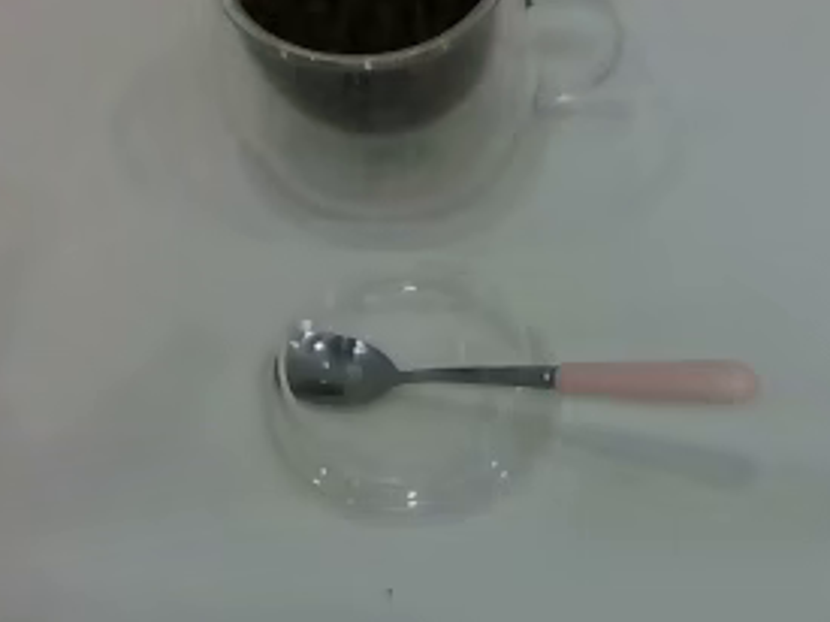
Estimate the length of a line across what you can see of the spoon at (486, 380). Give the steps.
Real size: about 14.1 cm
Endpoints: (278, 365), (751, 400)
Size in the image = sqrt((751 - 278)^2 + (400 - 365)^2) = 474 px
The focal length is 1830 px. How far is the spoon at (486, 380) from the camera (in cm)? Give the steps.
Distance = focal length * real size / size in the image = 1830 * 14.1 / 474 = 54.4 cm
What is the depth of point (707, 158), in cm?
59.2
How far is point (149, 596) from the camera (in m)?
0.51
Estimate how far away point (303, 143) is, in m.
0.58
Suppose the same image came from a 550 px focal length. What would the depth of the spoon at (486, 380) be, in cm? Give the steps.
Distance = focal length * real size / size in the image = 550 * 14.1 / 474 = 16.4 cm
